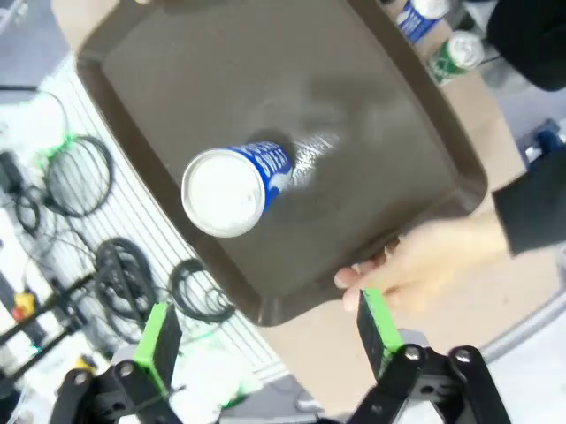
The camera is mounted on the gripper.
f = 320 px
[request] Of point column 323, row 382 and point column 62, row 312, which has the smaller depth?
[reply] Should be point column 323, row 382.
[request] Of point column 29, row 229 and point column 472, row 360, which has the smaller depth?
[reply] Should be point column 472, row 360.
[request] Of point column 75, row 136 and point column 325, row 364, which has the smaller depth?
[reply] Should be point column 325, row 364.
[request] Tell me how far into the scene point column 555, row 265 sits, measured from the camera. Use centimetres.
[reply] Depth: 49.1 cm.
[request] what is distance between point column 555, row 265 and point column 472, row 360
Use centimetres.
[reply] Estimated: 64.5 cm.
